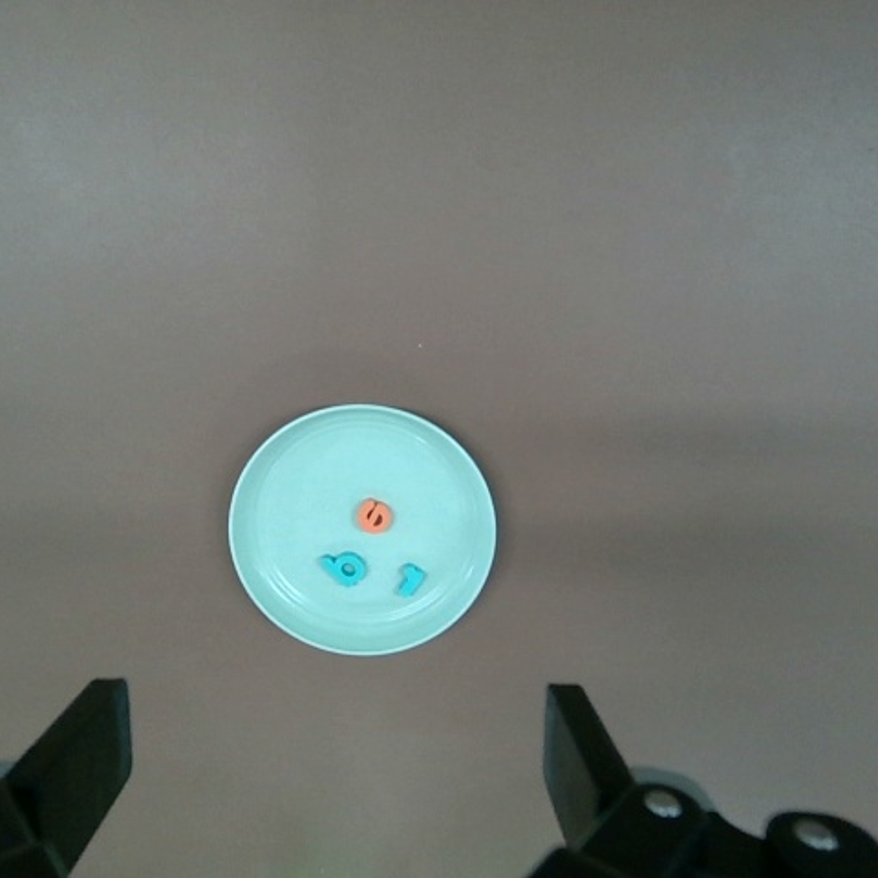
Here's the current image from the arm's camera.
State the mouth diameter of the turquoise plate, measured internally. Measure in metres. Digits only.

0.187

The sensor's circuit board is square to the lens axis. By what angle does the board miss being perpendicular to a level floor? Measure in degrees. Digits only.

76

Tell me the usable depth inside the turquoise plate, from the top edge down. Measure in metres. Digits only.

0.020

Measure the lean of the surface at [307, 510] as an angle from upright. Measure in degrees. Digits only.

88

